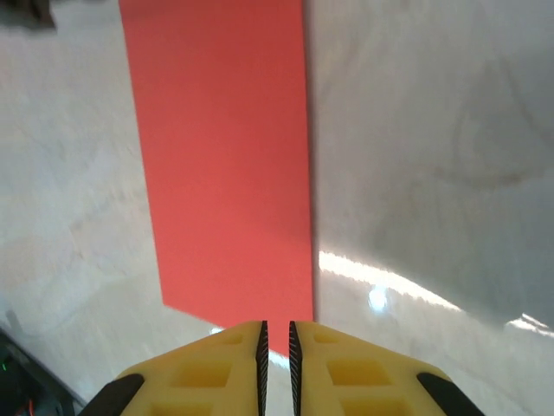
1. Can you estimate how far the surface at <386, 226> is from the surface at <390, 163>, in inches?
roughly 0.8 inches
2. Can you estimate how far the surface at <166, 269> is from the surface at <490, 30>, in inches?
roughly 6.5 inches
3. Can you estimate how far the surface at <232, 380> is from the surface at <260, 227>, in inches?
roughly 3.1 inches
4. For the surface at <260, 227> and the surface at <490, 30>, whose distance to the camera is larger?
the surface at <260, 227>
5. Depth of the surface at <106, 334> from the viewer, in inches?
roughly 9.5 inches
6. Is the surface at <390, 163> located more distant from the camera compared to the surface at <166, 269>?
no
7. I'm trying to figure out if the surface at <386, 226> or the surface at <232, 380> is closer to the camera. Which?
the surface at <232, 380>
